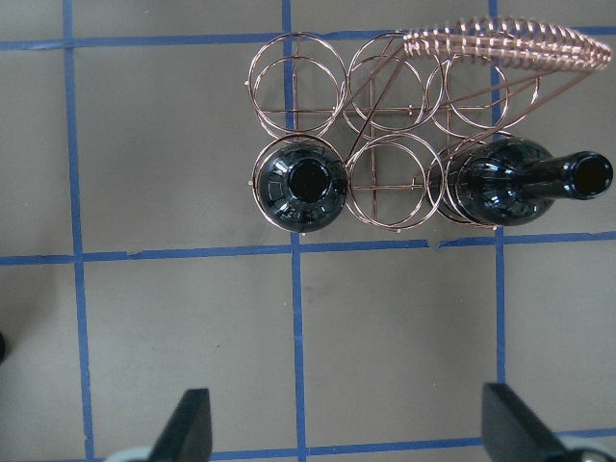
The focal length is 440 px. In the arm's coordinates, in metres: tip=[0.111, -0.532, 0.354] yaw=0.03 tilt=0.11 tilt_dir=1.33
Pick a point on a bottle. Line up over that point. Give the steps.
Bottle: pixel (503, 182)
Where the gripper would land: (313, 285)
Offset right in the picture ≈ 0.143 m
Offset up in the picture ≈ 0.097 m
Picture right, in the arm's axes = (cos(yaw), sin(yaw)) = (cos(0.03), sin(0.03)) = (1.000, 0.030)
Picture up, in the arm's axes = (-sin(yaw), cos(yaw)) = (-0.030, 1.000)
Move = offset right × picture right + offset up × picture up = 0.143 × (1.000, 0.030) + 0.097 × (-0.030, 1.000) = (0.140, 0.101) m
New position = tip + move = (0.111, -0.532) + (0.140, 0.101) = (0.251, -0.431) m
Length of the move = √(0.140² + 0.101²) = 0.173 m
Lined up before the move (within 0.02 m)? 0.173 ≥ 0.02, so no
